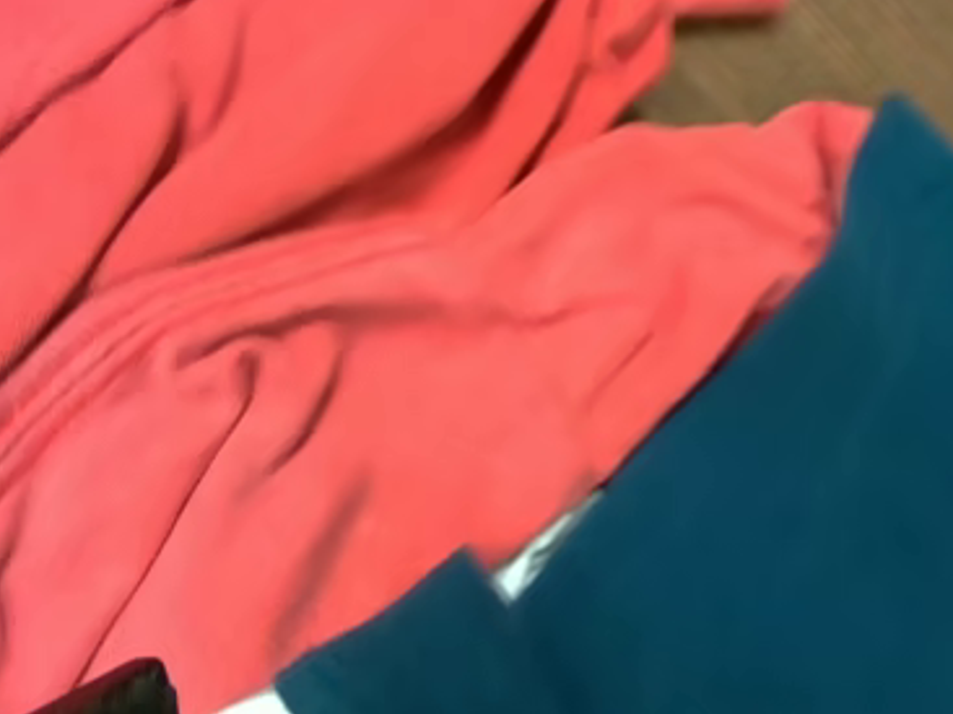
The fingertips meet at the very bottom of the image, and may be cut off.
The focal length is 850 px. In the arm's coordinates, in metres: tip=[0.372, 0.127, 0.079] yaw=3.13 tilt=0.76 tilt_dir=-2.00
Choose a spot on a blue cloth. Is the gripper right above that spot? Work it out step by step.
Blue cloth: pixel (923, 504)
Where the gripper would land: (445, 655)
Error right in the picture ~ 0.135 m
Error up in the picture ~ 0.038 m
Picture right, in the arm's axes = (cos(yaw), sin(yaw)) = (cos(3.13), sin(3.13)) = (-1.000, 0.012)
Picture up, in the arm's axes = (-sin(yaw), cos(yaw)) = (-0.012, -1.000)
Move = error right * picture right + error up * picture up = 0.135 * (-1.000, 0.012) + 0.038 * (-0.012, -1.000) = (-0.135, -0.036) m
New position = tip + move = (0.372, 0.127) + (-0.135, -0.036) = (0.237, 0.091) m
Length of the move = sqrt((-0.135)**2 + (-0.036)**2) = 0.140 m
Lined up (within 0.02 m)? 0.140 >= 0.02, so no
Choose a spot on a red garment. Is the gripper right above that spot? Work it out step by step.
Red garment: pixel (190, 367)
Where the gripper would land: (445, 655)
Error right in the picture ~ -0.052 m
Error up in the picture ~ 0.051 m
Picture right, in the arm's axes = (cos(yaw), sin(yaw)) = (cos(3.13), sin(3.13)) = (-1.000, 0.012)
Picture up, in the arm's axes = (-sin(yaw), cos(yaw)) = (-0.012, -1.000)
Move = error right * picture right + error up * picture up = -0.052 * (-1.000, 0.012) + 0.051 * (-0.012, -1.000) = (0.051, -0.052) m
New position = tip + move = (0.372, 0.127) + (0.051, -0.052) = (0.423, 0.075) m
Length of the move = sqrt(0.051**2 + (-0.052)**2) = 0.073 m
Lined up (within 0.02 m)? 0.073 >= 0.02, so no
